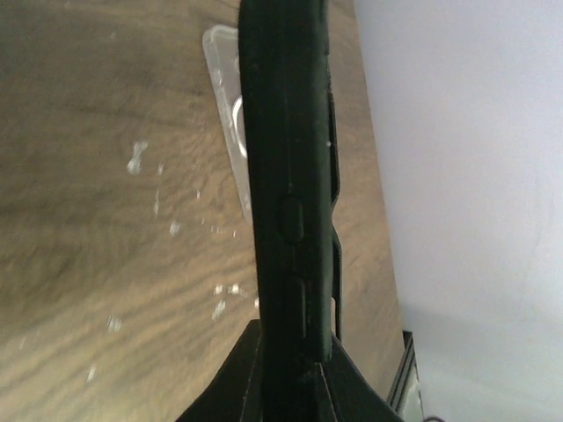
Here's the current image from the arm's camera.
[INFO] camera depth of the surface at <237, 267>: 26.0 centimetres
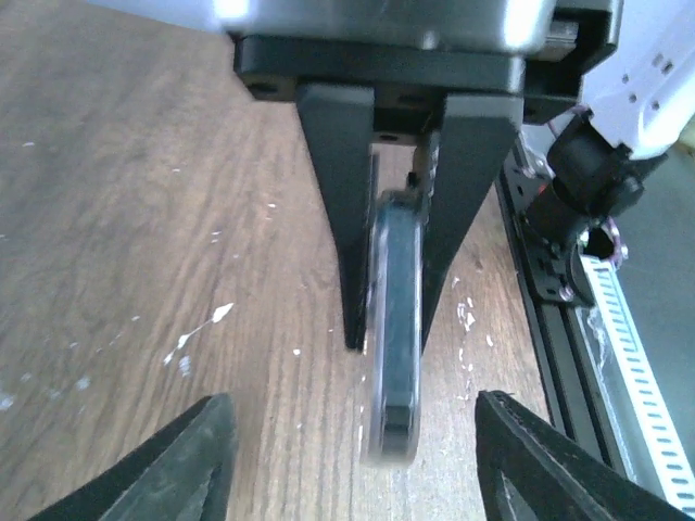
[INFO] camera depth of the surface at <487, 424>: 8.8 centimetres
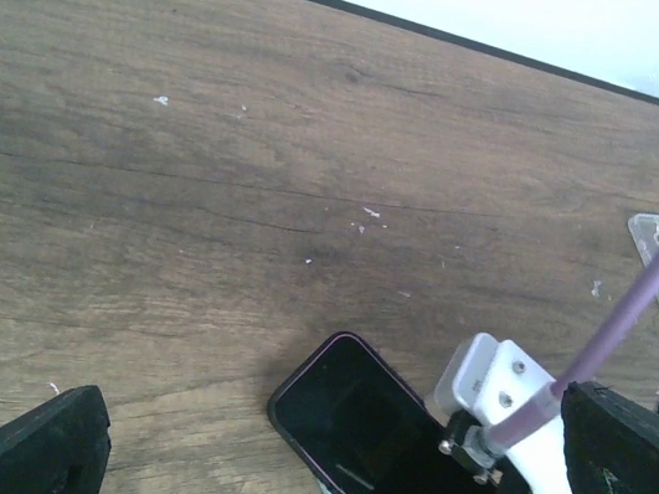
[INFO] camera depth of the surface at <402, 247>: 39.2 centimetres
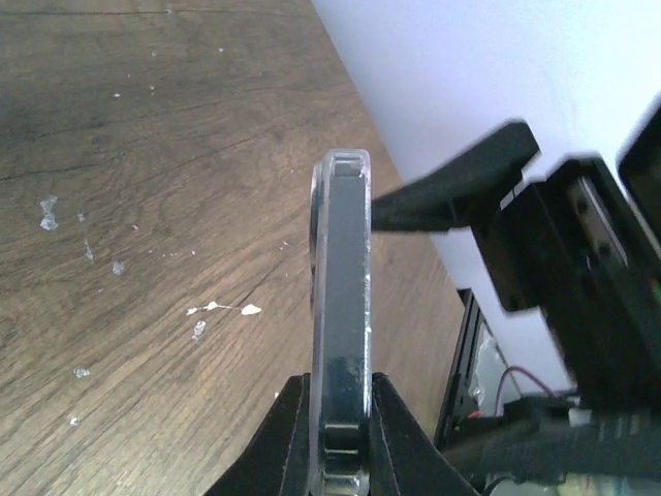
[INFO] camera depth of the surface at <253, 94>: 40.9 centimetres
